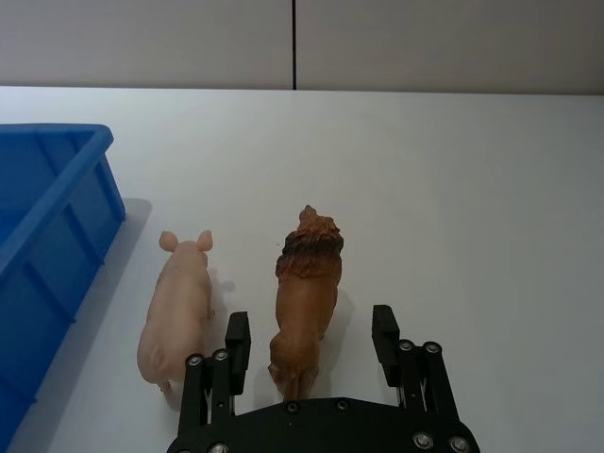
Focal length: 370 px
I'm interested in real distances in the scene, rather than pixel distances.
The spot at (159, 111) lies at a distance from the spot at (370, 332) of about 35.6cm.
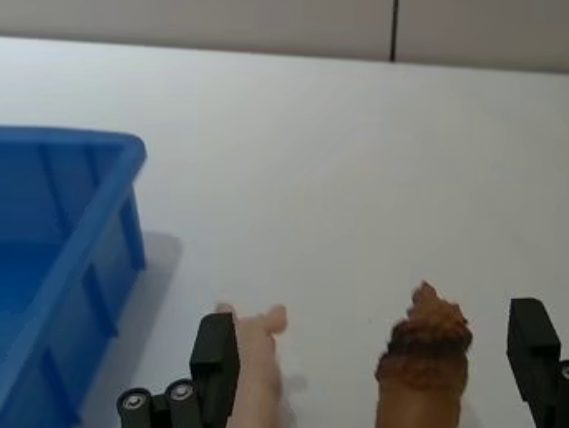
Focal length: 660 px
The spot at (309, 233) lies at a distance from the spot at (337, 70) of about 19.5cm.
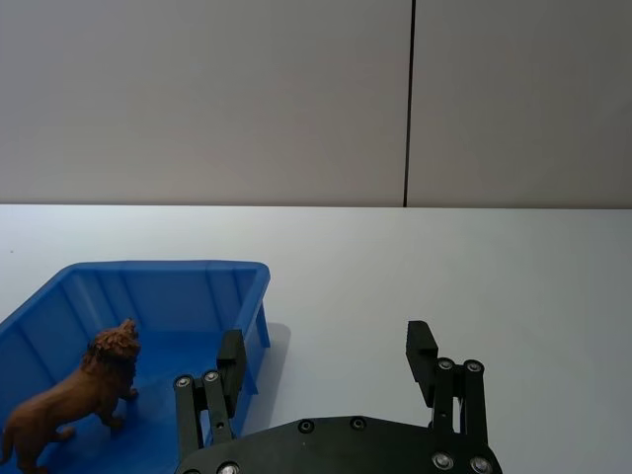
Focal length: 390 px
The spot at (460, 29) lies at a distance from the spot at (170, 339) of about 43.1cm.
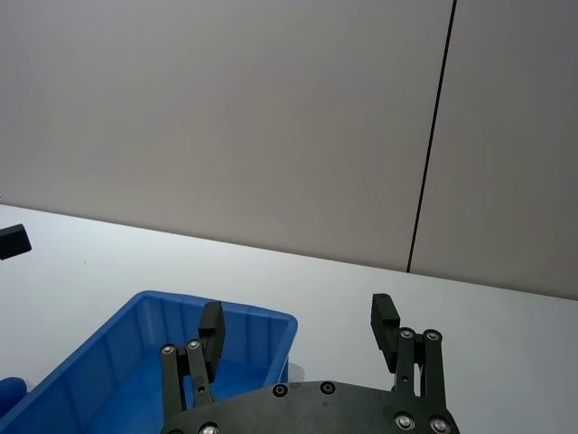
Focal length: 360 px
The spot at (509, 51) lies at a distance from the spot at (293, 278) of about 40.6cm.
